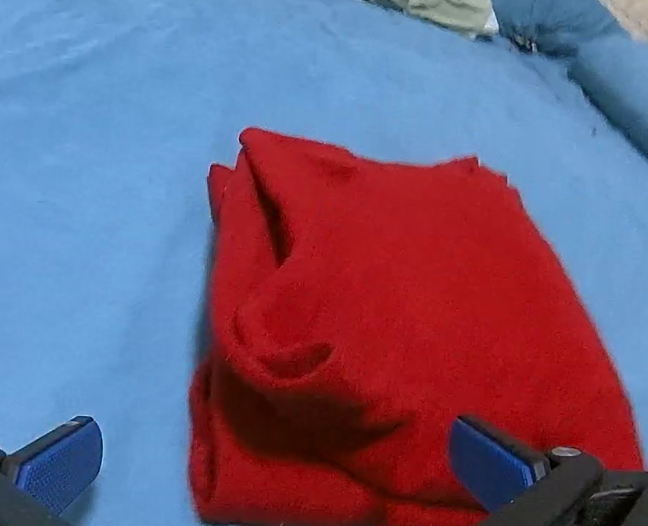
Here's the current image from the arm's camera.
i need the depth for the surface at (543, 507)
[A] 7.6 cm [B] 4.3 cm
[A] 7.6 cm

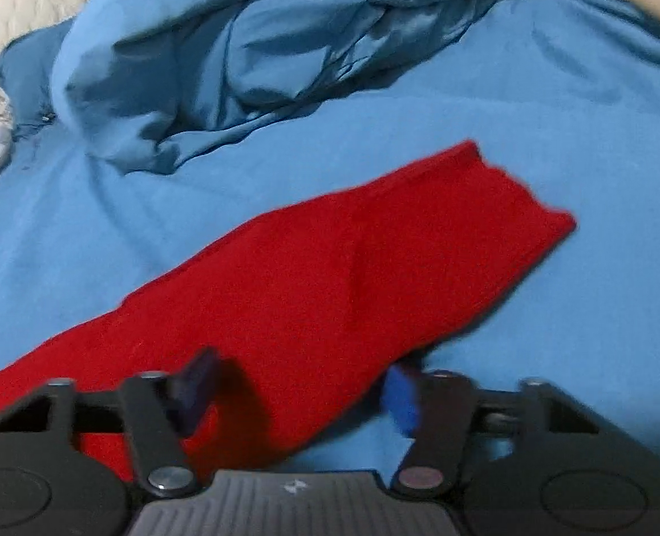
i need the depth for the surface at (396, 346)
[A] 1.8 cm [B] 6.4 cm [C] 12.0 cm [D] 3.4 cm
[C] 12.0 cm

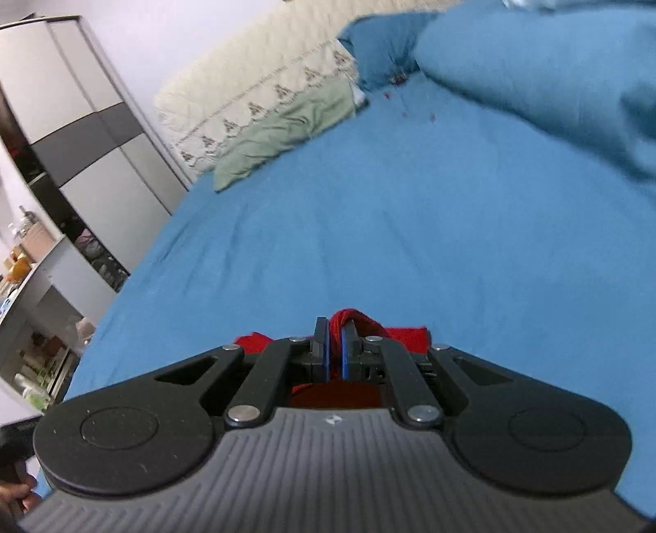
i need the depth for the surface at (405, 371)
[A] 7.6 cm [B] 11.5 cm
[A] 7.6 cm

